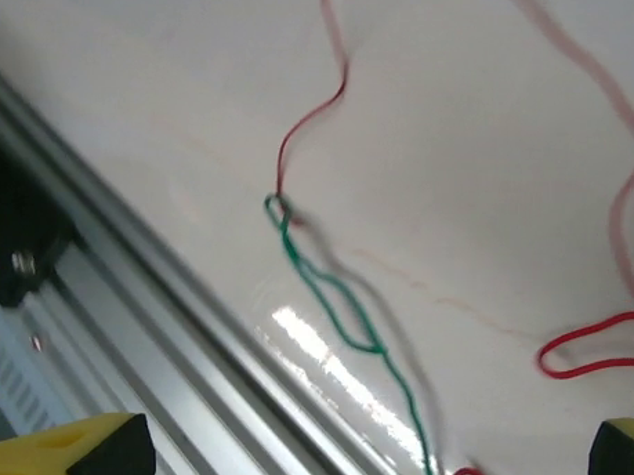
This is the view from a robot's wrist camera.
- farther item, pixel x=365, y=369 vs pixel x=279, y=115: Pixel x=279, y=115
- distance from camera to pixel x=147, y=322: 31.2 cm
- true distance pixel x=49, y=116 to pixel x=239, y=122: 15.5 cm
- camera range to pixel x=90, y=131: 35.5 cm
